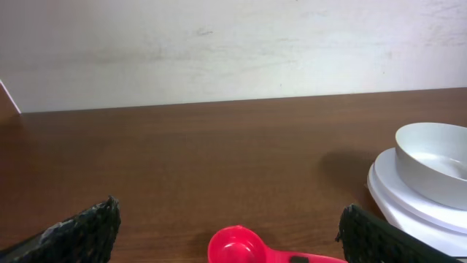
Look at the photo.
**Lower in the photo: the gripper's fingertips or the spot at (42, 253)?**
the spot at (42, 253)

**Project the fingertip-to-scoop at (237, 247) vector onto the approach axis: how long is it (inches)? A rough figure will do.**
4 in

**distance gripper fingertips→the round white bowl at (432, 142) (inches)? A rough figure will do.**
14 in

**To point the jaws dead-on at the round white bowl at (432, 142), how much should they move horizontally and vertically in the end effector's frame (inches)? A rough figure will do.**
10 in right, 3 in down

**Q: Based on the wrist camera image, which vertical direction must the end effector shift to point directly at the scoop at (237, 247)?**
down

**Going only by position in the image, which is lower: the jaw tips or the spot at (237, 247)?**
the spot at (237, 247)

